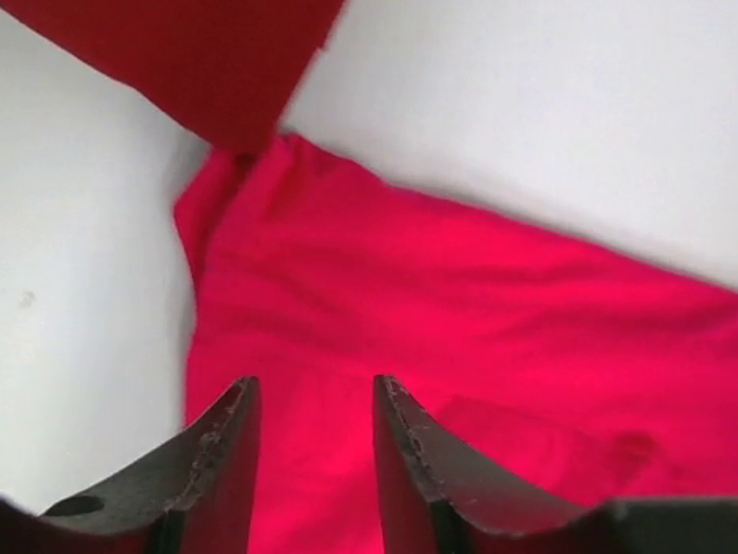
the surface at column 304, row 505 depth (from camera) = 25 centimeters
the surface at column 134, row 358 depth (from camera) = 24 centimeters
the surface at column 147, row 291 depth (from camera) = 24 centimeters
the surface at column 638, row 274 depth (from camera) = 27 centimeters
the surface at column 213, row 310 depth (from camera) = 24 centimeters
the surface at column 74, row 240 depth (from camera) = 23 centimeters
